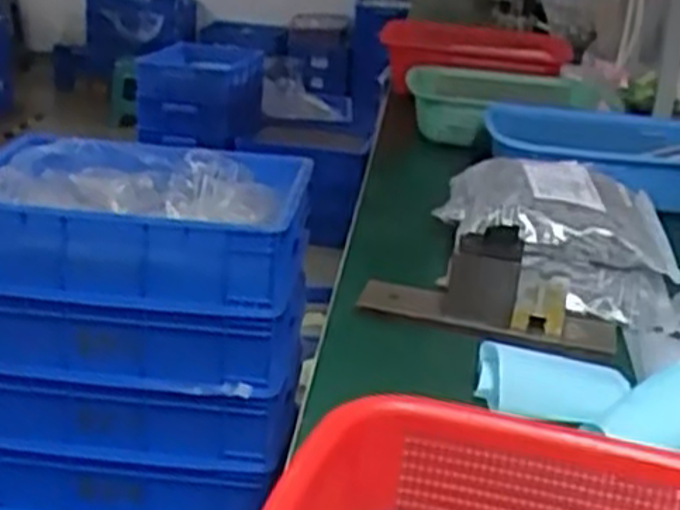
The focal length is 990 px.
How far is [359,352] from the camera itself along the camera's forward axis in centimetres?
84.1

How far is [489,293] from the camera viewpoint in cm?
82.6

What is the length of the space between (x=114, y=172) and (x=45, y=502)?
424 mm

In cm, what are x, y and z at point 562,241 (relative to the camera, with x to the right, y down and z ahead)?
(19.9, -1.2, 88.1)

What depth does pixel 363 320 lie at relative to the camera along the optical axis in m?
0.835

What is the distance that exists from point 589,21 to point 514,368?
132.8cm

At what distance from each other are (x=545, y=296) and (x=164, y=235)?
0.477 m

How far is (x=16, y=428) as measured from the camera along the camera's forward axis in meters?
1.207

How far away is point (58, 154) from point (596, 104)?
0.719m

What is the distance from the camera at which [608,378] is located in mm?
710

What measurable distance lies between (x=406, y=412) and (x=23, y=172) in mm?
884

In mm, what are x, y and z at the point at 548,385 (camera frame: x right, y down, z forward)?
(148, 93, 702)

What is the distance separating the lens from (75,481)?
1213mm

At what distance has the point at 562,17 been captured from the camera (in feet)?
6.634

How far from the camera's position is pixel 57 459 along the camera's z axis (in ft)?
3.957

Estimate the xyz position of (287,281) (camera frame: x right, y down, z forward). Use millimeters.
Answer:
(-63, 31, 1194)

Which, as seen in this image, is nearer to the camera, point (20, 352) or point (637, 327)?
point (637, 327)

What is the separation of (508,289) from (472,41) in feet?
2.861

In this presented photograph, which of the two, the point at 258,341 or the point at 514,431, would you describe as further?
the point at 258,341

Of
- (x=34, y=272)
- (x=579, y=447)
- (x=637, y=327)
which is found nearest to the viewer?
(x=579, y=447)

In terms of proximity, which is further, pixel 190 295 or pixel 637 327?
pixel 190 295

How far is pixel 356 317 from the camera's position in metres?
0.838

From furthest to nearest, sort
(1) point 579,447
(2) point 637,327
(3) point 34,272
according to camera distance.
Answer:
1. (3) point 34,272
2. (2) point 637,327
3. (1) point 579,447
